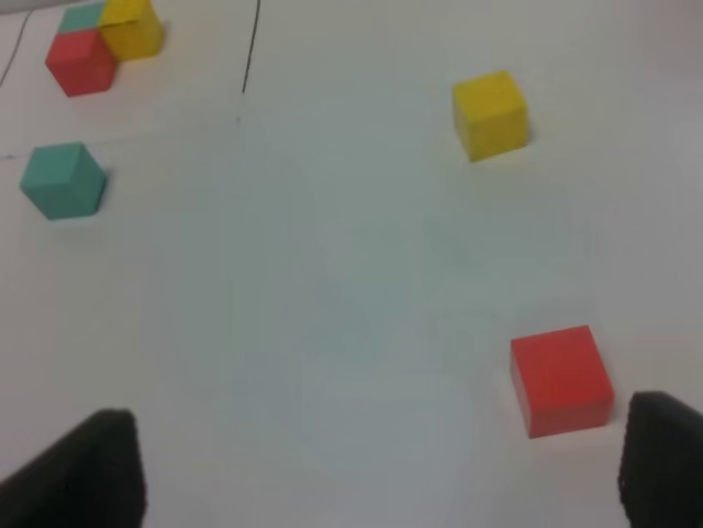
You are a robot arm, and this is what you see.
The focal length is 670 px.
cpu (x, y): Not in the image
the point at <369, 275> z distance from camera: 399mm
distance between the point at <582, 232> and the loose red block at <560, 380>: 117mm
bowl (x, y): No bowl in this image
